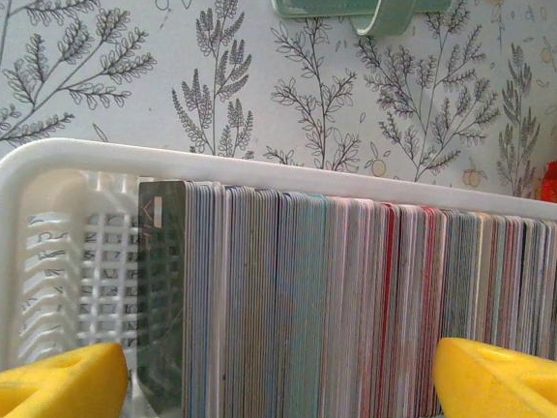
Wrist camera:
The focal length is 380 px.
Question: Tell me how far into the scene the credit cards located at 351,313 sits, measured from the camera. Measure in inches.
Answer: About 5.2 inches

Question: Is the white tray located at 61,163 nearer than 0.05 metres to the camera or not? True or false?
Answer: False

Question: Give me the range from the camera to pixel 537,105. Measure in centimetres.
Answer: About 24.4 centimetres

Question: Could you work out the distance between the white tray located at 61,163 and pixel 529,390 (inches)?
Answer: About 5.0 inches

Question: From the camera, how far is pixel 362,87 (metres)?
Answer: About 0.196 metres

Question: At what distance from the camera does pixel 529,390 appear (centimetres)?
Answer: About 6.5 centimetres

